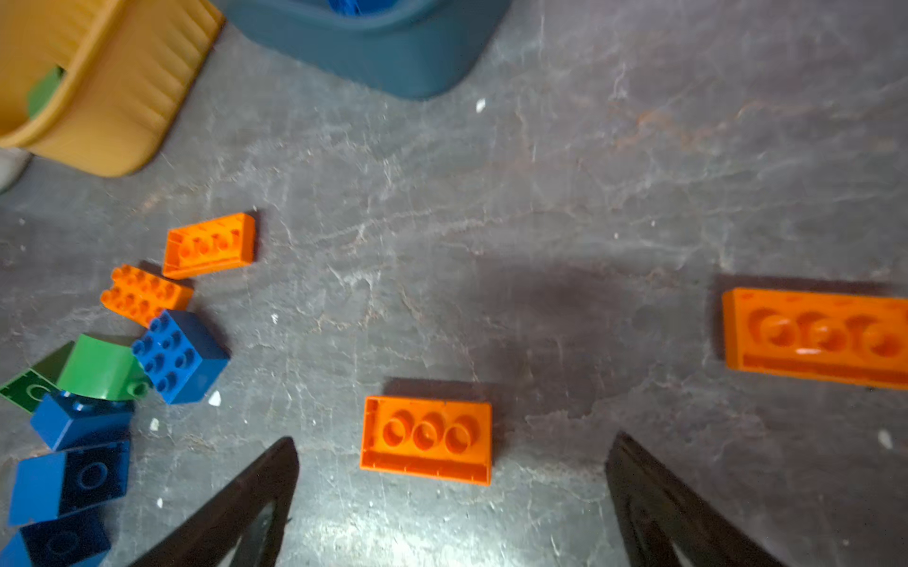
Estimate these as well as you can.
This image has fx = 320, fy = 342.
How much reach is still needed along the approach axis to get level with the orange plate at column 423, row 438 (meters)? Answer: 0.045
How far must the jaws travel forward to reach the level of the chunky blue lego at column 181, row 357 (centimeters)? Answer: 8.9
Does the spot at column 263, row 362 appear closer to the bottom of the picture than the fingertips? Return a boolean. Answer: False
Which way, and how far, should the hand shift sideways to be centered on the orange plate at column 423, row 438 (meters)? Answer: left 0.010
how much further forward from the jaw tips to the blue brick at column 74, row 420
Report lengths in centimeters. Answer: 7.1
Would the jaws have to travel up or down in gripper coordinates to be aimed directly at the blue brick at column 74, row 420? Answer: down
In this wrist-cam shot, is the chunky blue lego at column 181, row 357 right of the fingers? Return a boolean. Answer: False
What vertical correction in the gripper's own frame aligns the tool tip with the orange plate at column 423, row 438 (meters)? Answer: down 0.050
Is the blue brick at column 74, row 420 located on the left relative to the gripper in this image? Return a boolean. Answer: True
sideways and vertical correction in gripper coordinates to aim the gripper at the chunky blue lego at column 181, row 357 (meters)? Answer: left 0.157, down 0.039
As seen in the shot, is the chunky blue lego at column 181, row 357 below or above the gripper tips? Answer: Above
